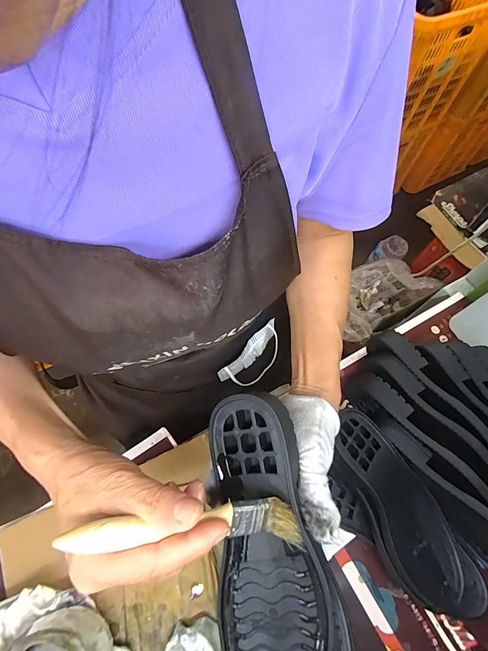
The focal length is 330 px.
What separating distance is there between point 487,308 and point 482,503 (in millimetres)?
226

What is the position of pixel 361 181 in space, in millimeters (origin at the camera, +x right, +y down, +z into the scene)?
(93, -114, 259)

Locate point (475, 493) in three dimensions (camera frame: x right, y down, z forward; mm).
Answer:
(226, 164, 317)

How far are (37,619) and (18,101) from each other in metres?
0.391

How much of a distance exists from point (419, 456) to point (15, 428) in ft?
1.216

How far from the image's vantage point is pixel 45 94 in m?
0.139

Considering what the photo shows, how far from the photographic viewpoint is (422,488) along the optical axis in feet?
1.145

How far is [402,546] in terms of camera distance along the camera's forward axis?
325 mm

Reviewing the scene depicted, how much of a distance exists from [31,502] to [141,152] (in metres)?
1.262

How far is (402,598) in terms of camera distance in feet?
1.105

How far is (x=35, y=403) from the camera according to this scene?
0.872ft

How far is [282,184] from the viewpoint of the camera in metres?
0.205

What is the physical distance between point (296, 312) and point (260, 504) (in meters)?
0.198

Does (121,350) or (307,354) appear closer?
(121,350)

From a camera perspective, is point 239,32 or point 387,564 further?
point 387,564

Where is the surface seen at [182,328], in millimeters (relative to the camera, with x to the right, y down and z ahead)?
(-40, 2, 213)

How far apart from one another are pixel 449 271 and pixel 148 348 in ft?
4.149

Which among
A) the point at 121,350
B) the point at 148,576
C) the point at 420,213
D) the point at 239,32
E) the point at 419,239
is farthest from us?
the point at 419,239

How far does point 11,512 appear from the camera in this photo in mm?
1027

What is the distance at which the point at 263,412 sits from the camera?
23.0 centimetres

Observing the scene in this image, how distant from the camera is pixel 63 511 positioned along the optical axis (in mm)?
197

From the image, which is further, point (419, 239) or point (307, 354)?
point (419, 239)

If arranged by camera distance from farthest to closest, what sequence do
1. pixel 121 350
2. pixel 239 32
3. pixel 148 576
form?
pixel 121 350 > pixel 148 576 > pixel 239 32
